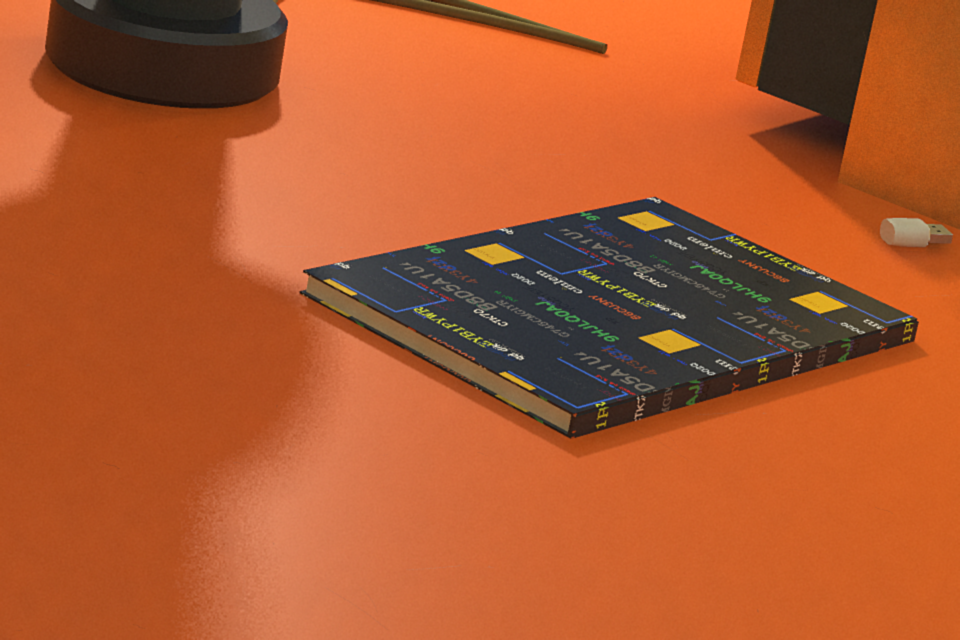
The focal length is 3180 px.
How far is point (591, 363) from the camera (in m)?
1.186
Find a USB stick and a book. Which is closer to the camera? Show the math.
USB stick: at (913, 232), depth ~ 139.4 cm
Book: at (608, 313), depth ~ 123.6 cm
Compare the depths: 123.6 < 139.4
Closer to the camera: book
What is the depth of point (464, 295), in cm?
122.8
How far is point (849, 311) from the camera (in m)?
1.283
